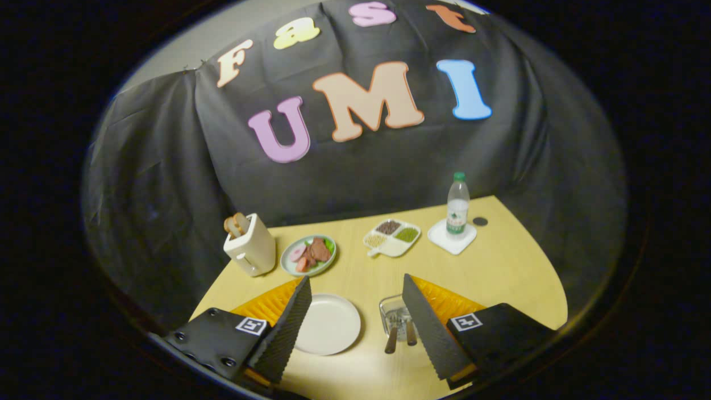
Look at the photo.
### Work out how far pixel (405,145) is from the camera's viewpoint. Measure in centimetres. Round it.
~66 cm

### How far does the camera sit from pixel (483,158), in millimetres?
~616 mm

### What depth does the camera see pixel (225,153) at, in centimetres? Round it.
~77 cm

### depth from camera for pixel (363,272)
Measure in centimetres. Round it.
~49 cm

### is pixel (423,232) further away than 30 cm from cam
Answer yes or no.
yes

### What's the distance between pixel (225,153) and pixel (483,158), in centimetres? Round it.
~120 cm

